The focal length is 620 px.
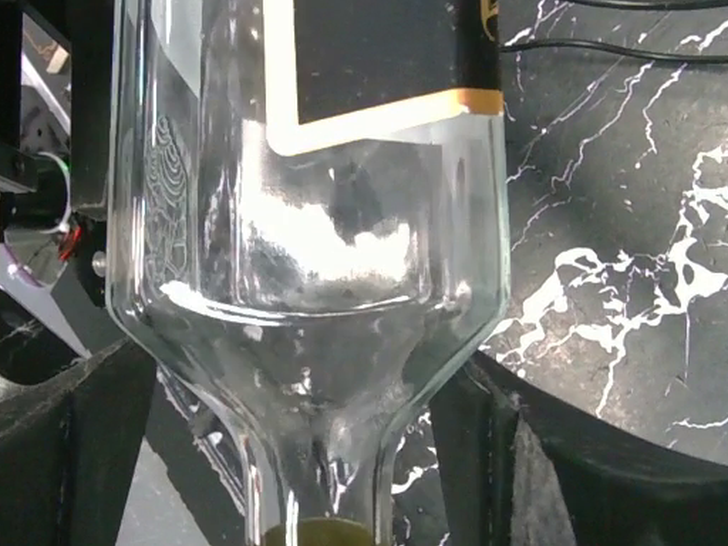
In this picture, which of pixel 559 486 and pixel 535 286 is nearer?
pixel 559 486

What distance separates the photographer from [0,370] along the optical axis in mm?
114

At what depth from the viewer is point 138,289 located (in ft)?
0.352

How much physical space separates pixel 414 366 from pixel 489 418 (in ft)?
0.049

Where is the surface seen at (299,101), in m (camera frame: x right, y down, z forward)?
(-0.011, -0.028, 0.102)

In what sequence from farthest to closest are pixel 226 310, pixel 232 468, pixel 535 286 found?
pixel 232 468, pixel 535 286, pixel 226 310

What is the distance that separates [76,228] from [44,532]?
0.448 metres

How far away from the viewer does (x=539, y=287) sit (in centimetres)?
32.9

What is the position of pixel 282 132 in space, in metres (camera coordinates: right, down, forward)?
(-0.014, -0.023, 0.102)

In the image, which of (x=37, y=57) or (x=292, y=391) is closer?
(x=292, y=391)

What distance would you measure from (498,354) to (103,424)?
0.261m

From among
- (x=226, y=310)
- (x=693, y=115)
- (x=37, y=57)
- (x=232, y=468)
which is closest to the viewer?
(x=226, y=310)

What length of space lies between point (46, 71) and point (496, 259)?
0.502 meters

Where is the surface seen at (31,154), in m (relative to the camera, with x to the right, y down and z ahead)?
(-0.266, -0.095, 0.475)

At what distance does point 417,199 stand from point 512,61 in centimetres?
25.3

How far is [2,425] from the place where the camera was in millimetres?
84

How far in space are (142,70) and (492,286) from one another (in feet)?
0.239

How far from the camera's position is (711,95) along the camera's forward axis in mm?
286

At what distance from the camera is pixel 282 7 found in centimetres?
10.2

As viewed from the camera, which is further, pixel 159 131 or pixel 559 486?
pixel 159 131

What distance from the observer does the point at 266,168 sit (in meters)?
0.103

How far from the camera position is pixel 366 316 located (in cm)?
10.0

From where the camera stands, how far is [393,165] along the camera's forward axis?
10.0 centimetres
